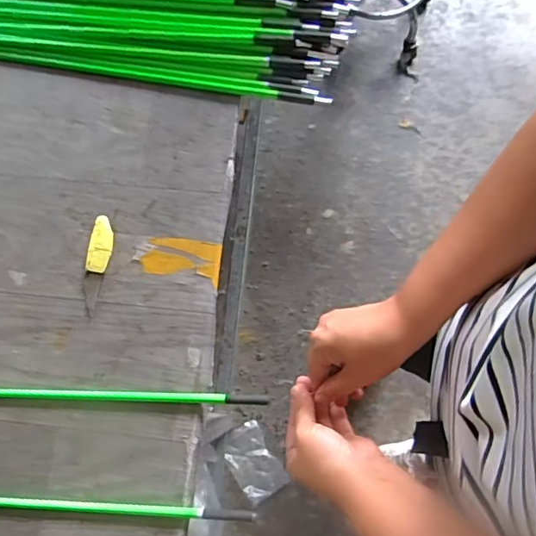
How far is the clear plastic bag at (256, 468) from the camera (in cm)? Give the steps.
Edges: (234, 429), (273, 495)
True span across the view ≈ 18.7 cm
Apparent span = √((273 − 234)² + (495 − 429)²) = 77 px
Focal length ≈ 500 px
Distance from the camera = focal length × true span / apparent span = 500 × 18.7 / 77 = 121.4 cm
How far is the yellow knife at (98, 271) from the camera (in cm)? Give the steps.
Edges: (106, 216), (86, 317)
True span across the view ≈ 10.3 cm
Apparent span = √((106 − 86)² + (317 − 216)²) = 103 px
Distance from the camera = focal length × true span / apparent span = 500 × 10.3 / 103 = 50.0 cm
